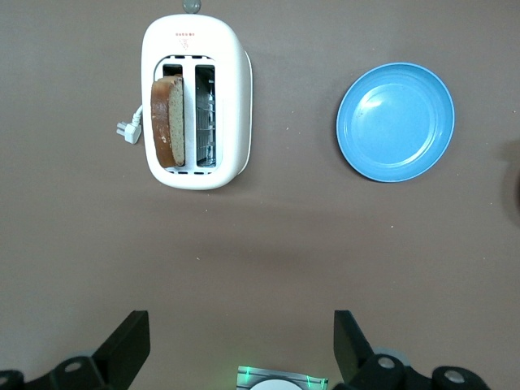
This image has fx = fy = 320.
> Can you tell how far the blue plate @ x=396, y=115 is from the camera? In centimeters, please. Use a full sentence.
From the viewpoint of this photo, the blue plate @ x=396, y=115 is 54 cm away.
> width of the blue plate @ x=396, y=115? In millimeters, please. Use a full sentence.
The blue plate @ x=396, y=115 is roughly 196 mm across.
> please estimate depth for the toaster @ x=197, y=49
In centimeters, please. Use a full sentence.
The toaster @ x=197, y=49 lies at roughly 38 cm from the camera.
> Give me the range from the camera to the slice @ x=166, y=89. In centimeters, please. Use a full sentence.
Along the camera's viewing axis, the slice @ x=166, y=89 is 34 cm out.
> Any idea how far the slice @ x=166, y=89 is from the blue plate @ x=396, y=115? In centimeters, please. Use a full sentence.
The actual distance between the slice @ x=166, y=89 and the blue plate @ x=396, y=115 is close to 39 cm.
